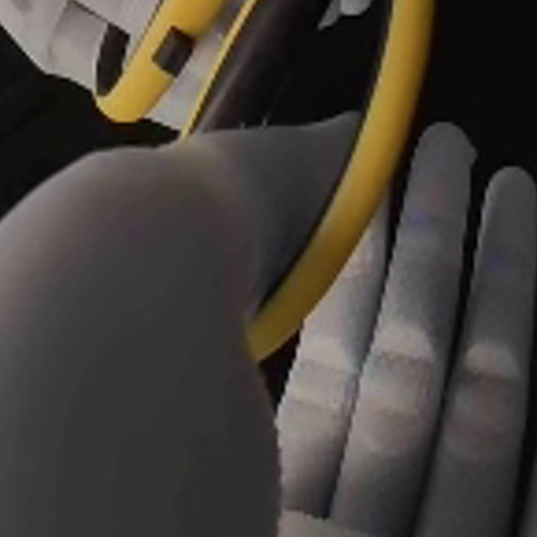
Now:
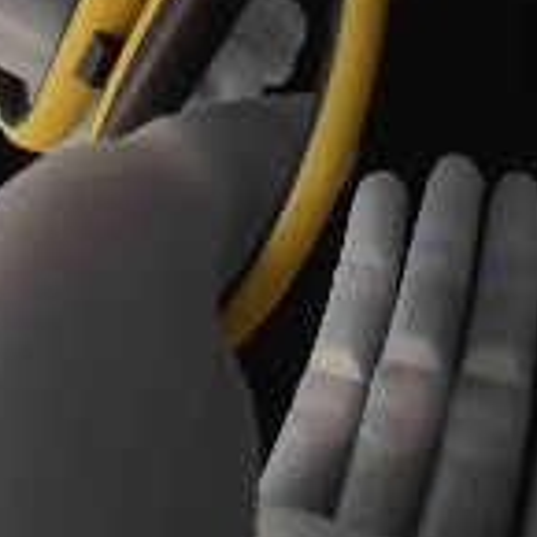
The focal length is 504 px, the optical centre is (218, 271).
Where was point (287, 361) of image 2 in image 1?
hidden
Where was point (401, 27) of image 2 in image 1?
[463, 40]
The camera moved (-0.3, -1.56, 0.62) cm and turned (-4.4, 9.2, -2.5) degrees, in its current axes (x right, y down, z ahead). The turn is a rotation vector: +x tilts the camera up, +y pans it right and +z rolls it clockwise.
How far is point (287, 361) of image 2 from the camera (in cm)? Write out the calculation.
Match in image 1: hidden, so can't triangulate
Estimated depth: about 41.0 cm
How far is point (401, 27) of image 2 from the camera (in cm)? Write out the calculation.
Match in image 1: (463, 40)
Lens distortion: too large to triangulate
Estimated depth: about 43.4 cm
